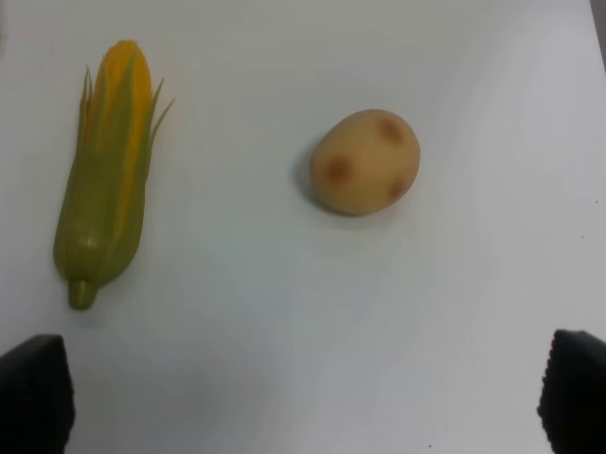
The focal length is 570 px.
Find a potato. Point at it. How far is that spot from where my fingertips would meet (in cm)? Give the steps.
Where the fingertips would meet: pixel (324, 377), depth ≈ 12.0 cm
Potato: pixel (365, 163), depth ≈ 35.7 cm
Forward = object depth - fingertip depth = 35.7 - 12.0 = 23.7 cm
Right of the fingertips ≈ 3.5 cm
Down from the fingertips ≈ -7.3 cm
Distance = sqrt(forward^2 + right^2 + down^2) = sqrt(23.7^2 + 3.5^2 + (-7.3)^2) = 25.0 cm
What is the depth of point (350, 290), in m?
0.373
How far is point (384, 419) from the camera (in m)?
0.338
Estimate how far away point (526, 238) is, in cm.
39.6
